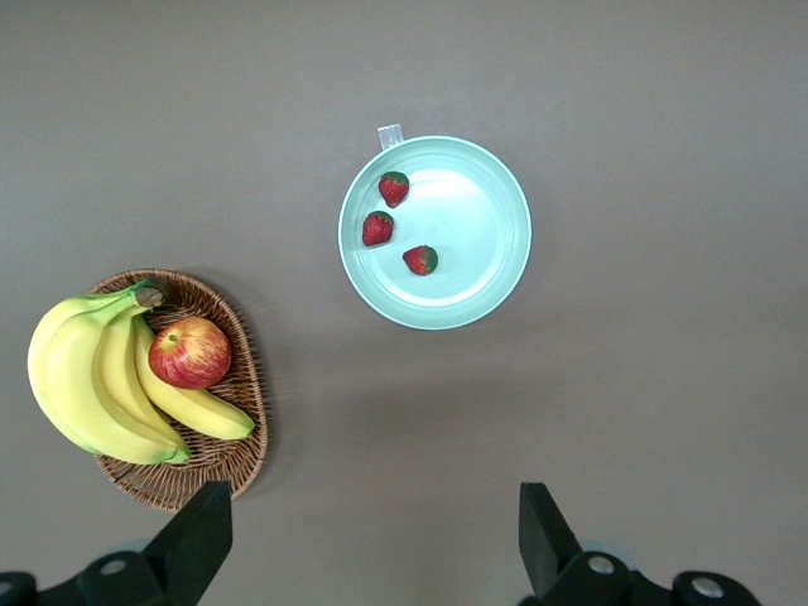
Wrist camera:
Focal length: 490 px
Query: From the camera, how far is the red apple? Use m. Just the number.
Result: 0.48
Query: From the camera, how far is the brown wicker basket? Use m. Just the number.
Result: 0.56
Query: From the camera, how far is the small red strawberry at (394, 183)? Use m. Just the number.
Result: 0.50
Query: From the camera, how far is the plate at (463, 207)? Use m. Just the number.
Result: 0.52
Query: Quick check: the plate at (463, 207) wider than 0.15 m? (yes/no)
Result: Yes
Query: teleop here, will the red apple fit between the pads at 0.049 m open? (yes/no)
Result: No
